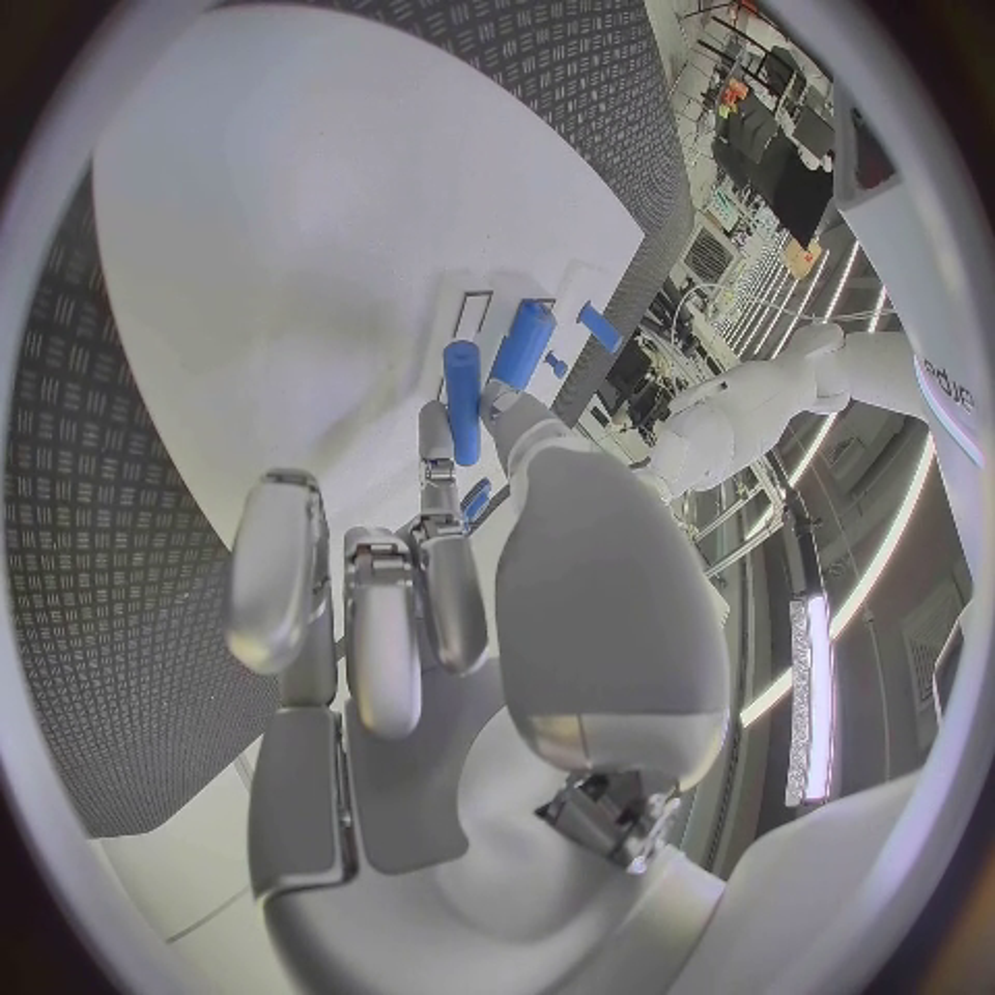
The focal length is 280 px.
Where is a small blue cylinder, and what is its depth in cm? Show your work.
Position in the image: (529, 332)
Edge pixels: (507, 336), (543, 353)
Size in the image = √((543 - 507)² + (353 - 336)²) = 40 px
True size ≈ 2.0 cm
Depth = focal length · true size / size in the image = 280 · 2.0 / 40 = 14.0 cm
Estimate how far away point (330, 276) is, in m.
0.07
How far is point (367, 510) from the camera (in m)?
0.17
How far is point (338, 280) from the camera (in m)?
0.07
